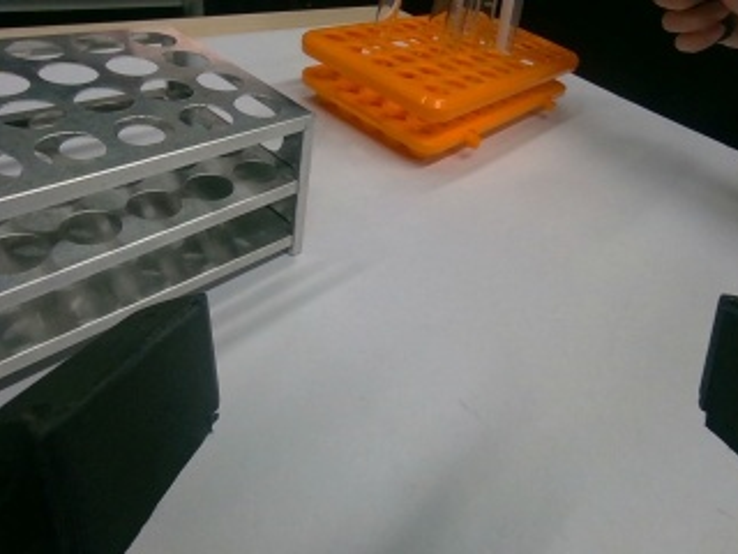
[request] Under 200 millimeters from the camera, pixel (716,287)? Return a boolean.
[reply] False
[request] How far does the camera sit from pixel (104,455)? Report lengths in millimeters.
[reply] 64 millimeters
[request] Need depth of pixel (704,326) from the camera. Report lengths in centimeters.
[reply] 27 centimeters
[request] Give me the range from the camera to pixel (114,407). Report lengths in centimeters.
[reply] 7 centimeters
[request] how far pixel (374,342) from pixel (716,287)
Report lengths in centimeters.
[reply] 23 centimeters
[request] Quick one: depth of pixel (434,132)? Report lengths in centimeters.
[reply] 33 centimeters
